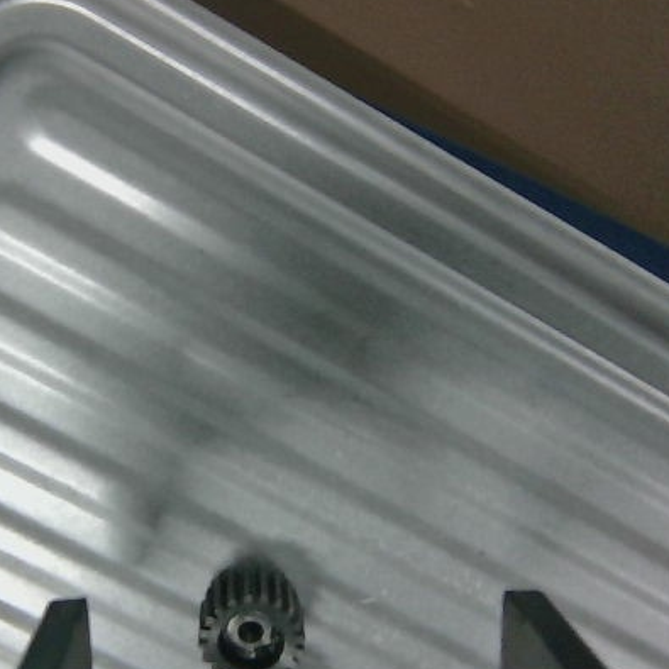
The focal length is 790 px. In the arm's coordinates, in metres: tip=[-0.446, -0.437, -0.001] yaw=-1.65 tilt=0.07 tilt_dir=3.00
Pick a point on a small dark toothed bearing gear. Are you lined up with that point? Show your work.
Small dark toothed bearing gear: at (249, 625)
Going straight down, the gripper lands at: (291, 624)
Offset right in the image ≈ -0.009 m
Offset up in the image ≈ -0.001 m
Image right, in the arm's axes = (cos(yaw), sin(yaw)) = (cos(-1.65), sin(-1.65)) = (-0.079, -0.997)
Image up, in the arm's axes = (-sin(yaw), cos(yaw)) = (0.997, -0.079)
Move = offset right · image right + offset up · image up = -0.009 · (-0.079, -0.997) + (-0.001) · (0.997, -0.079) = (0.000, 0.009) m
Goal = tip + move = (-0.446, -0.437) + (0.000, 0.009) = (-0.446, -0.428) m
Distance to move = √(0.000² + 0.009²) = 0.009 m
Lined up (within 0.02 m)? 0.009 < 0.02, so yes
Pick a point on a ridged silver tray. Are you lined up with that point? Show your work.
Ridged silver tray: at (27, 273)
Going straight down, the gripper lands at: (291, 624)
Offset right in the image ≈ -0.051 m
Offset up in the image ≈ 0.072 m
Image right, in the arm's axes = (cos(yaw), sin(yaw)) = (cos(-1.65), sin(-1.65)) = (-0.079, -0.997)
Image up, in the arm's axes = (-sin(yaw), cos(yaw)) = (0.997, -0.079)
Move = offset right · image right + offset up · image up = -0.051 · (-0.079, -0.997) + 0.072 · (0.997, -0.079) = (0.076, 0.045) m
Goal = tip + move = (-0.446, -0.437) + (0.076, 0.045) = (-0.370, -0.392) m
Distance to move = √(0.076² + 0.045²) = 0.088 m
Lined up (within 0.02 m)? 0.088 ≥ 0.02, so no
